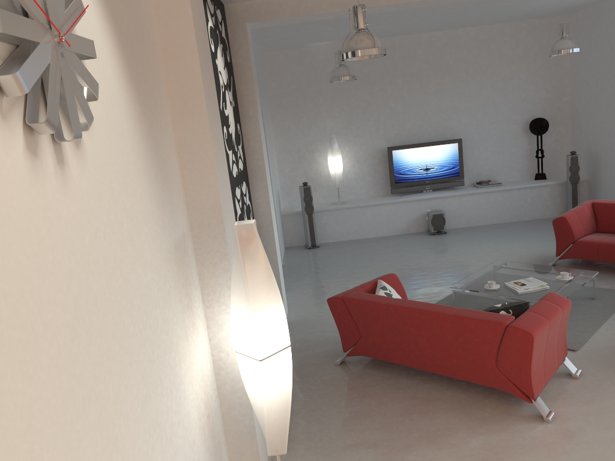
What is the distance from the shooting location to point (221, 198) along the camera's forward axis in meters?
3.09

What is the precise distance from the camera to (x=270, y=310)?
2863mm

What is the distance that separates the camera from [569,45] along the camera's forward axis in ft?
23.2

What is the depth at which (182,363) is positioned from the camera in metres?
2.63

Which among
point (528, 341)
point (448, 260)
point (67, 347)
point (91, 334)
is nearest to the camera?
point (67, 347)

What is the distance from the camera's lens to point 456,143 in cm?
972

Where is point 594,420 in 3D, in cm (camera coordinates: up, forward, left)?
(-132, 370, -200)

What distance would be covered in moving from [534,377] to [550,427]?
0.34 m

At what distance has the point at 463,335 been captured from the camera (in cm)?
394

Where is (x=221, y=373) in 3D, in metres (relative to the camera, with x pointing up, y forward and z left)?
(-0.88, 3.27, 0.53)

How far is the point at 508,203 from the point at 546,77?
2415 mm

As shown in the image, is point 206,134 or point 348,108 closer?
point 206,134

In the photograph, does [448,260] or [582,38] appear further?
[582,38]

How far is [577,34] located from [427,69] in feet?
8.52

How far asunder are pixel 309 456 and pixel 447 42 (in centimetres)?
809

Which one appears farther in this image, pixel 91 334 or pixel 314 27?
pixel 314 27

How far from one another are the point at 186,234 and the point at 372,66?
757cm

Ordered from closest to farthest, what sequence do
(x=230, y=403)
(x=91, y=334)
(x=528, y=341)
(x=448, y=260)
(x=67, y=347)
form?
(x=67, y=347) → (x=91, y=334) → (x=230, y=403) → (x=528, y=341) → (x=448, y=260)

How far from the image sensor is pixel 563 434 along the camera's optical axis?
360cm

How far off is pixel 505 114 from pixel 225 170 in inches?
313

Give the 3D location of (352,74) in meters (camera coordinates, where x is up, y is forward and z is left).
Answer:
(2.13, 7.24, -0.62)

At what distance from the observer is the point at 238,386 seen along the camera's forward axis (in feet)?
10.8

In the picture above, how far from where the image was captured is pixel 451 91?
32.0 feet
